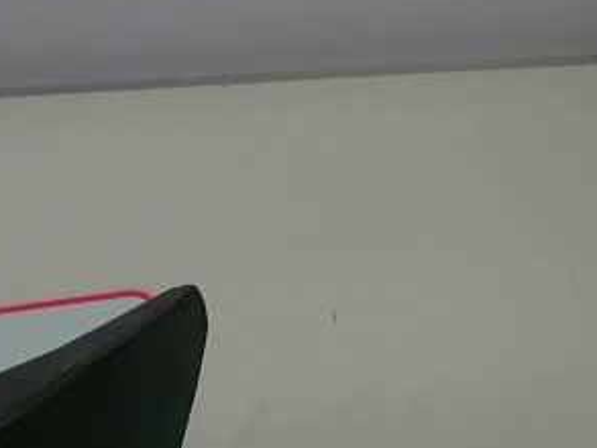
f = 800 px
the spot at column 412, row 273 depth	65.1 cm
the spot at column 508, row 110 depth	76.1 cm
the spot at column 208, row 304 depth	65.8 cm
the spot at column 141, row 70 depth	84.3 cm
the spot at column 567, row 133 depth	72.9 cm
